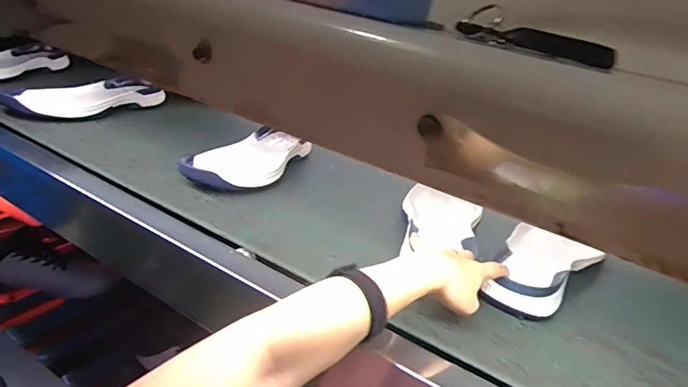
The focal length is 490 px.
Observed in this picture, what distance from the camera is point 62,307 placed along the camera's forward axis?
1.152 meters

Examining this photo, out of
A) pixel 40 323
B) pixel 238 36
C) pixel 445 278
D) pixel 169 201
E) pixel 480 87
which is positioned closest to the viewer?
pixel 480 87

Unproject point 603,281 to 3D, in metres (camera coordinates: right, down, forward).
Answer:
(0.385, 0.131, 0.720)

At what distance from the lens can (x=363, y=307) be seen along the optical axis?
40.0 centimetres

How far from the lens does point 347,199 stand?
2.885ft

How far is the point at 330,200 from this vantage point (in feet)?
2.819

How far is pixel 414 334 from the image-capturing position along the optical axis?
1.677ft

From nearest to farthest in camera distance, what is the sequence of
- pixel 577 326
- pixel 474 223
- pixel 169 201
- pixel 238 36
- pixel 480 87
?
pixel 480 87 → pixel 238 36 → pixel 577 326 → pixel 169 201 → pixel 474 223

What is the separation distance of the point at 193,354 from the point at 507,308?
39.8 cm

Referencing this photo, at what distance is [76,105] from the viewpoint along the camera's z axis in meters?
0.989

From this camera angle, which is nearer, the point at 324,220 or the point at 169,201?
the point at 169,201

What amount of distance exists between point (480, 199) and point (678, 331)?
1.962ft

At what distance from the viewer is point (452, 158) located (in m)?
0.261

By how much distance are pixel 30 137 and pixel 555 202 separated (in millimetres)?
857

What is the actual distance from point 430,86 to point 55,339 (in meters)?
1.090

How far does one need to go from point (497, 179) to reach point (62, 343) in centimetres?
109.0

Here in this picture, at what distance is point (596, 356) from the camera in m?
0.558

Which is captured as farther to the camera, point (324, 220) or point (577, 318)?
point (324, 220)

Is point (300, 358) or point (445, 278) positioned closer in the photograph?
point (300, 358)

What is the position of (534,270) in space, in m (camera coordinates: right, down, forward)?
(0.261, 0.106, 0.668)

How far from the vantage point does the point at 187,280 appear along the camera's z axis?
84.8 centimetres

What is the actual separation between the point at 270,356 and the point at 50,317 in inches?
39.17

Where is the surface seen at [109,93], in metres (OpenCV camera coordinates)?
(-0.495, -0.210, 1.032)
